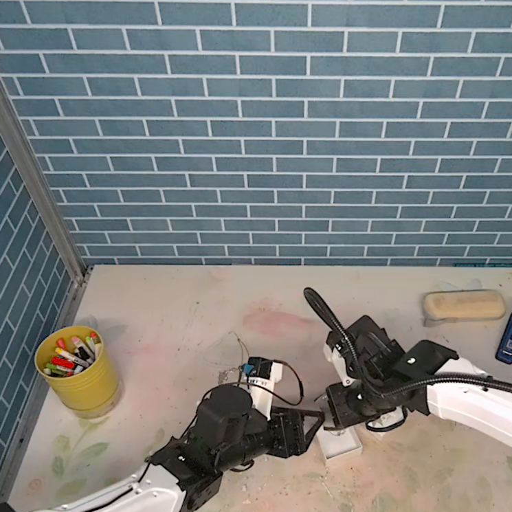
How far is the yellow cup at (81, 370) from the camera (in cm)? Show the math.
Endpoints: (49, 328), (113, 411)
Actual size ~ 19.3 cm
Apparent size = sqrt((113 - 49)**2 + (411 - 328)**2) = 105 px
Focal length ~ 510 px
Depth = focal length * actual size / apparent size = 510 * 19.3 / 105 = 93.7 cm
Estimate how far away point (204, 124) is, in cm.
98.2
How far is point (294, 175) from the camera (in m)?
1.07
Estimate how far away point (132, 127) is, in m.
0.99
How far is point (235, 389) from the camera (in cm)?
68.0
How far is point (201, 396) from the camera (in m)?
1.01
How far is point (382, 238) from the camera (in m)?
1.21
